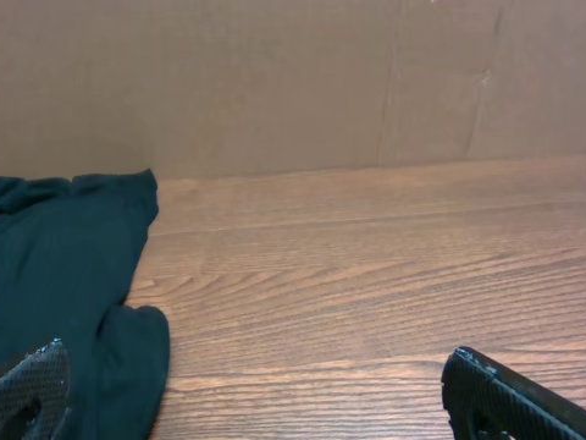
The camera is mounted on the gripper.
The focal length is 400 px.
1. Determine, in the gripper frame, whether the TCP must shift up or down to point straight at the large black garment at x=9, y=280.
down
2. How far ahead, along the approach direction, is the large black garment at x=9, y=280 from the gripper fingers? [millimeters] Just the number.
233
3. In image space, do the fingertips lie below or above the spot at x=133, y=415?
Above.
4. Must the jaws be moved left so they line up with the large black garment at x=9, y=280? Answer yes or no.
Yes.
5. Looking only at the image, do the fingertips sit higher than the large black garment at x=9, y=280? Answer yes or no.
No.
